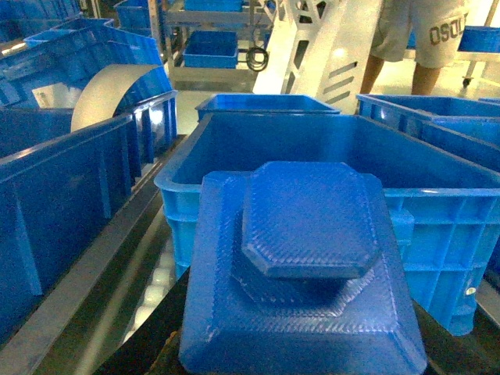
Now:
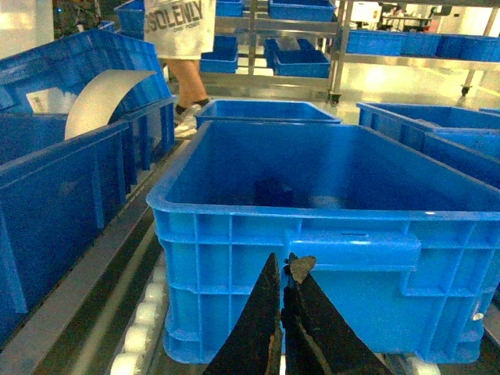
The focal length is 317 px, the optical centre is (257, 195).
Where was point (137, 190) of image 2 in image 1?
[141, 183]
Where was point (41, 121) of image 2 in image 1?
[48, 115]
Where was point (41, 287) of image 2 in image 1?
[53, 271]
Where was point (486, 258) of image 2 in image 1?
[477, 233]
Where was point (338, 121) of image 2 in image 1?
[337, 111]
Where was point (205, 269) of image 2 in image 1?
hidden
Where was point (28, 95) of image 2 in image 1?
[34, 91]
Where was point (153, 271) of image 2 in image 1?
[159, 257]
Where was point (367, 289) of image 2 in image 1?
hidden
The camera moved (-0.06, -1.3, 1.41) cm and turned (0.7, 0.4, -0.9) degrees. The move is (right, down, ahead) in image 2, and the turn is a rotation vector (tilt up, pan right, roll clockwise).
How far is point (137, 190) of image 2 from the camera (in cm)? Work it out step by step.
Same point in image 1: (141, 183)
Lens distortion: small
With the camera's turn undone = (141, 183) rotated by (-0.7, -0.4, 0.9) degrees = (139, 185)
Parallax in y = 185 − 190 = -5 px, too small to triangulate
Depth ≈ 68.5 cm
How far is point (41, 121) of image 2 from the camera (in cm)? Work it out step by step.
Same point in image 1: (48, 115)
Lens distortion: small
With the camera's turn undone = (48, 115) rotated by (-0.7, -0.4, 0.9) degrees = (47, 115)
Parallax in x = 47 − 41 = 6 px, too small to triangulate
Depth ≈ 58.1 cm
